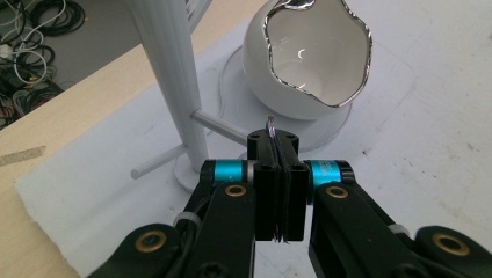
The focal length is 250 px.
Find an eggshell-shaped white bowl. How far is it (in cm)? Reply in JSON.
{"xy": [306, 46], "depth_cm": 30.2}
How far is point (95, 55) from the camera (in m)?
1.111
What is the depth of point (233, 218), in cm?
6.2
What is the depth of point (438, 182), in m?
0.297
